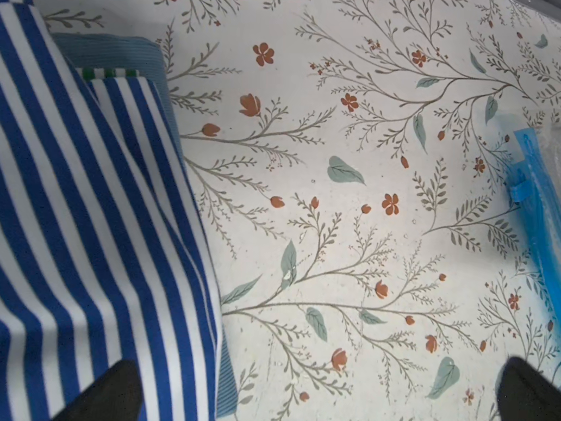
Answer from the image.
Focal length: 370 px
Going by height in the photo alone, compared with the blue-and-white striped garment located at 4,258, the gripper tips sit lower.
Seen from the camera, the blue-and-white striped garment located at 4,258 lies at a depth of 140 millimeters.
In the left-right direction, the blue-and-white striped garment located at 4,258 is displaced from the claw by 119 millimeters to the left.
